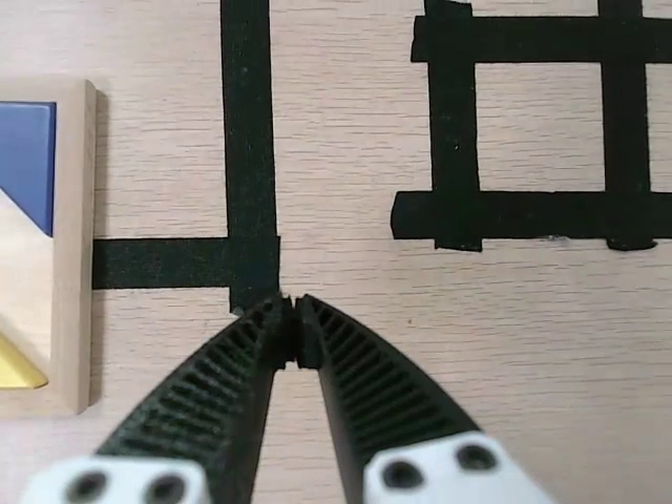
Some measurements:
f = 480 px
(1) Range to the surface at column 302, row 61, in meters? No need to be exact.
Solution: 0.18m.
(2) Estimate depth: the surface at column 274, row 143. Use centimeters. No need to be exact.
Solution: 18cm.
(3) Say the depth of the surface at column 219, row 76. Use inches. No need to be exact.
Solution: 7in.
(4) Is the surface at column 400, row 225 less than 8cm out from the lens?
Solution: No.
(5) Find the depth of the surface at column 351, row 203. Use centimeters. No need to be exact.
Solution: 18cm.
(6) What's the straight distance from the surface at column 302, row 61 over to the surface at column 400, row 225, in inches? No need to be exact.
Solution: 3in.
